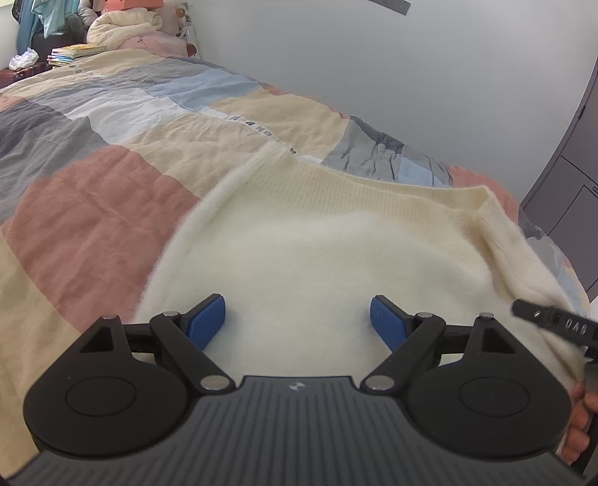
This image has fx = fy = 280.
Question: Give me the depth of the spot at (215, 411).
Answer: 5.0 cm.

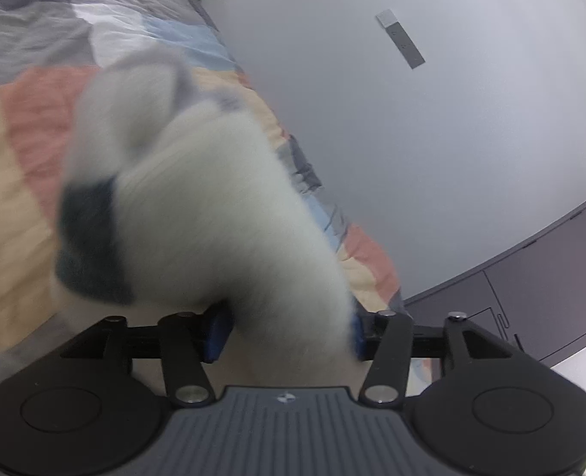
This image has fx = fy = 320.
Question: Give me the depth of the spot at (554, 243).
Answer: 144.1 cm.

